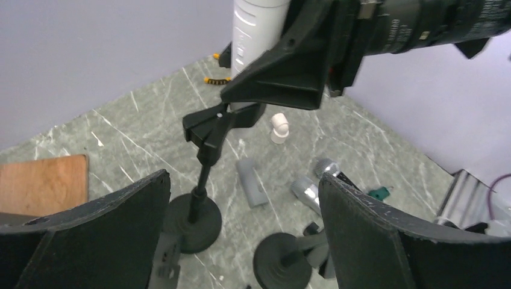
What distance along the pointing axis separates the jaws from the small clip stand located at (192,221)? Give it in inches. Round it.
4
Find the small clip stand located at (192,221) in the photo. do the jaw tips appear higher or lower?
higher
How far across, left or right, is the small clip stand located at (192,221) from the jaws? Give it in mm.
104 left
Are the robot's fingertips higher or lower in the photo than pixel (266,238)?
higher
